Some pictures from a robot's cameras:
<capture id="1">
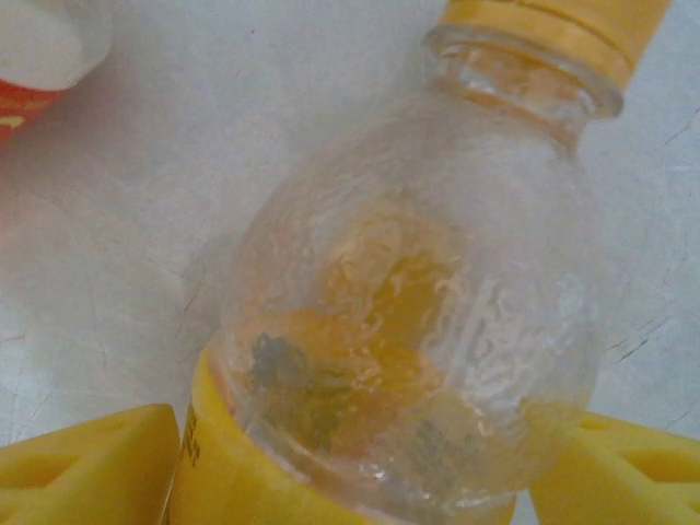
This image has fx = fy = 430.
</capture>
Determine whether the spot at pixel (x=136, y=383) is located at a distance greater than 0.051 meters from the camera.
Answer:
yes
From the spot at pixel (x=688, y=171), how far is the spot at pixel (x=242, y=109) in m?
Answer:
0.110
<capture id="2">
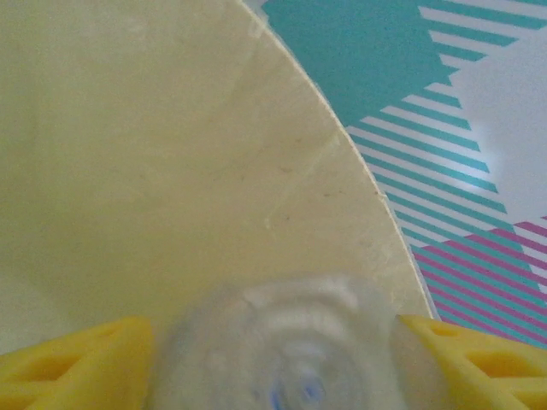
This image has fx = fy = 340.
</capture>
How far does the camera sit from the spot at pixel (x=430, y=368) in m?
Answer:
0.072
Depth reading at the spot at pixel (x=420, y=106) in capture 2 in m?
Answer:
0.180
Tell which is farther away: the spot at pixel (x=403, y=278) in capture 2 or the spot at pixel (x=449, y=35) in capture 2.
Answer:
spot at pixel (x=449, y=35) in capture 2
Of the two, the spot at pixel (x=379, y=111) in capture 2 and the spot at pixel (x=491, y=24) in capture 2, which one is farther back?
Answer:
spot at pixel (x=379, y=111) in capture 2
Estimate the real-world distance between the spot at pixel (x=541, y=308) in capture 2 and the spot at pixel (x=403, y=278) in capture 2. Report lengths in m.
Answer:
0.117
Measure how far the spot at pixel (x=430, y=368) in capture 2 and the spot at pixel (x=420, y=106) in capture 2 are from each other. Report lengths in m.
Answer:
0.148
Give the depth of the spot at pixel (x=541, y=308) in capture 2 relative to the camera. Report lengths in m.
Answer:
0.189
